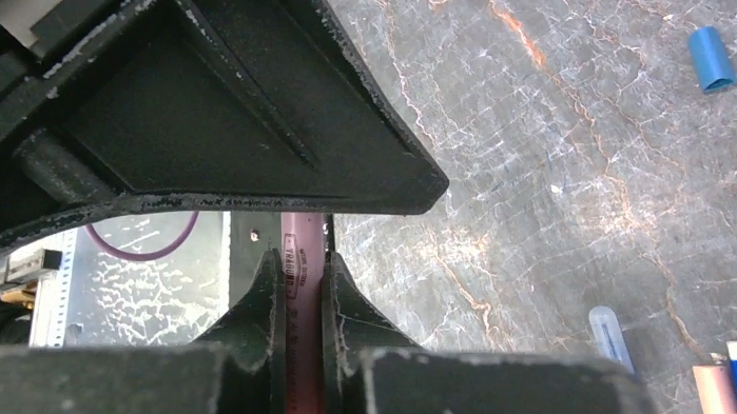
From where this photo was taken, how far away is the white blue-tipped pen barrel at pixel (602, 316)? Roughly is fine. 23 cm
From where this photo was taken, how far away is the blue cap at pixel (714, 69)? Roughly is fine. 22 cm
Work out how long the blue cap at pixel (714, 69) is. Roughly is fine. 3 cm
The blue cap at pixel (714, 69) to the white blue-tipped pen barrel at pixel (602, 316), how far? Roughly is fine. 13 cm
